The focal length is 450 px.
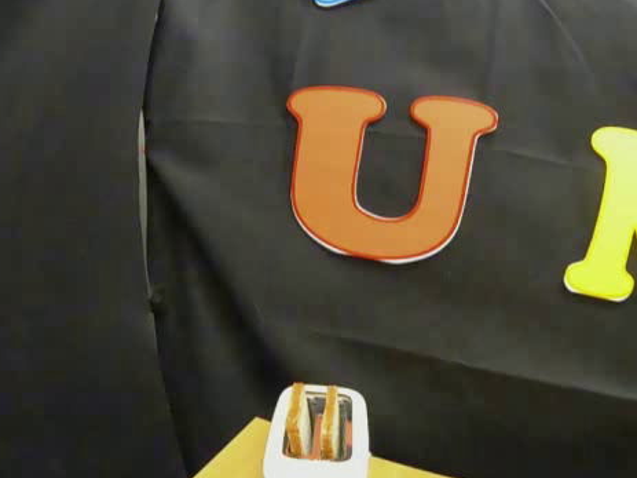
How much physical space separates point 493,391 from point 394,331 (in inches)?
7.48

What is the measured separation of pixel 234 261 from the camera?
74.6 cm

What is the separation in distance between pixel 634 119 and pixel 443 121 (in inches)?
11.60

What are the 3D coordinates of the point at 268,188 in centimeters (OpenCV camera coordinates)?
(-8.3, -9.8, 72.8)

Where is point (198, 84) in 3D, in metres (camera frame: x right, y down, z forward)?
(-0.215, -0.318, 0.724)

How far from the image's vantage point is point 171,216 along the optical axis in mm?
789

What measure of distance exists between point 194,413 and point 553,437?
2.427ft

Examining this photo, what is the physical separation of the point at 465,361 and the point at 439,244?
8.13 inches

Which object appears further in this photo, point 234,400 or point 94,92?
point 234,400

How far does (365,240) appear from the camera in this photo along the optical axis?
67.9cm

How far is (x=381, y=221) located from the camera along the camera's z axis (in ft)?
2.193

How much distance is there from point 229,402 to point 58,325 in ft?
1.298

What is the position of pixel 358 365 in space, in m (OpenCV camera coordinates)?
(0.063, 0.230, 0.674)

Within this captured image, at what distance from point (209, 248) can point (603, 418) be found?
736 mm

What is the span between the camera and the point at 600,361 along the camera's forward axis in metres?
0.541

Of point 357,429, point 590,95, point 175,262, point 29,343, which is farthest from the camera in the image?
point 175,262

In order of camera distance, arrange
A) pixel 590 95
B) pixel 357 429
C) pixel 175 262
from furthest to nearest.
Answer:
pixel 175 262 > pixel 590 95 > pixel 357 429

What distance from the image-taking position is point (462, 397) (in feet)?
2.001

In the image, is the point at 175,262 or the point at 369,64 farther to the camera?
the point at 175,262

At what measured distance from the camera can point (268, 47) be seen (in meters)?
0.694

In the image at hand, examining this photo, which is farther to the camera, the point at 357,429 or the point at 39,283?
the point at 39,283

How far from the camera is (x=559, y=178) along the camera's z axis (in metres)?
0.562

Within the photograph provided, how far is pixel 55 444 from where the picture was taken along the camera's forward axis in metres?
0.644
